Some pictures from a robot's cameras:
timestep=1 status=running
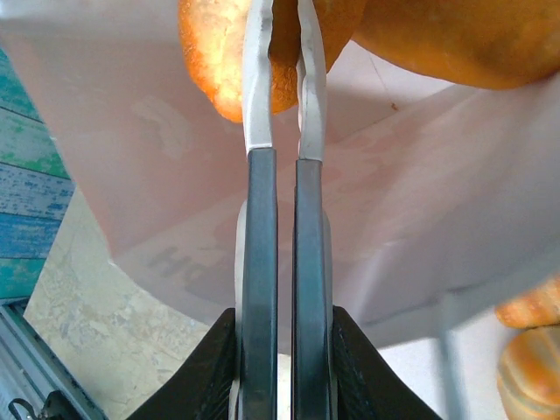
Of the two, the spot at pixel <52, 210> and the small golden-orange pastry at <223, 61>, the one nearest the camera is the small golden-orange pastry at <223, 61>.
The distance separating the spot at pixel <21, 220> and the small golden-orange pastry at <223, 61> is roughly 62.5 centimeters.
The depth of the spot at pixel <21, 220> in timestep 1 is 58.9 centimeters.
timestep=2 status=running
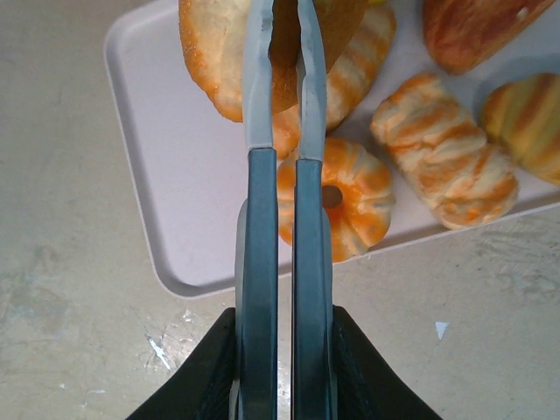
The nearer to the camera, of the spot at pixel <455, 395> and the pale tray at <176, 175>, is the spot at pixel <455, 395>.
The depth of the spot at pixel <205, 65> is 14.4 centimeters.
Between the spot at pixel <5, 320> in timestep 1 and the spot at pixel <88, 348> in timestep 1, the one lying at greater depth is the spot at pixel <5, 320> in timestep 1.
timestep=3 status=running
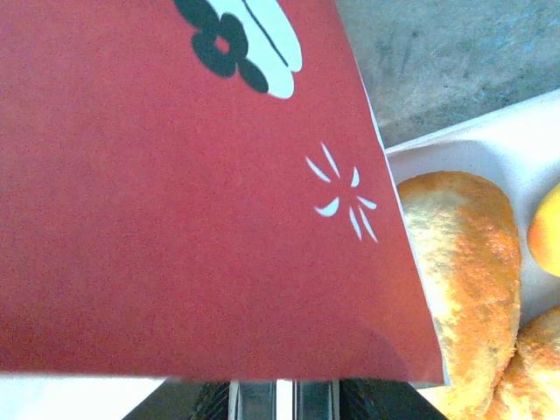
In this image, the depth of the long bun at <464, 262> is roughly 13.6 centimeters.
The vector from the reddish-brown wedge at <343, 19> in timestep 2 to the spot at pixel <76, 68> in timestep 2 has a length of 30.9 centimeters.
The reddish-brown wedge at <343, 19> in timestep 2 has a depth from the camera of 14.6 centimeters.
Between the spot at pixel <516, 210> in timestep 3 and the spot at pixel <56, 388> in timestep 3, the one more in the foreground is the spot at pixel <516, 210> in timestep 3.
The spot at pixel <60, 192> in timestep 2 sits 33.9 centimeters from the camera.
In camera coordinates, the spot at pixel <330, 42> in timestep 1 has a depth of 13.8 centimeters.
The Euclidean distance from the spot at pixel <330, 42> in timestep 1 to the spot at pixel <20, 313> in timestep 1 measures 71.9 centimeters.
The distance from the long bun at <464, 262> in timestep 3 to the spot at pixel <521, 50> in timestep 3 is 11.4 centimeters.
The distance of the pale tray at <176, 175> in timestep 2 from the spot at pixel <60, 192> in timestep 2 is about 12.8 centimeters.
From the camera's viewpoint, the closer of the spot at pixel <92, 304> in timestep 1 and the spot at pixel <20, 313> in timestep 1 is the spot at pixel <92, 304> in timestep 1.
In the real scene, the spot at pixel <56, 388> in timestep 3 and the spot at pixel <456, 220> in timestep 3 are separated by 43.6 centimeters, point to point.
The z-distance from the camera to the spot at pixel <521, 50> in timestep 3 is 16.7 centimeters.
